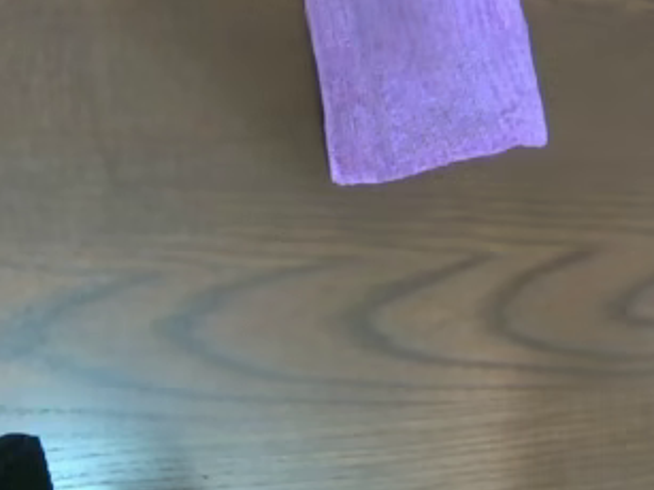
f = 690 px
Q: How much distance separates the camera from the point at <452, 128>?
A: approximately 43.7 centimeters
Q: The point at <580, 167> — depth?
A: approximately 48.5 centimeters
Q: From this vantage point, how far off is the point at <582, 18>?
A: approximately 49.3 centimeters
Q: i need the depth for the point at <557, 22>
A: approximately 48.9 centimeters
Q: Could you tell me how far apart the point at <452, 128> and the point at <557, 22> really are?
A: approximately 13.3 centimeters
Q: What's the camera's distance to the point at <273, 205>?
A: approximately 44.3 centimeters
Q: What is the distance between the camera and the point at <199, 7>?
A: approximately 44.1 centimeters
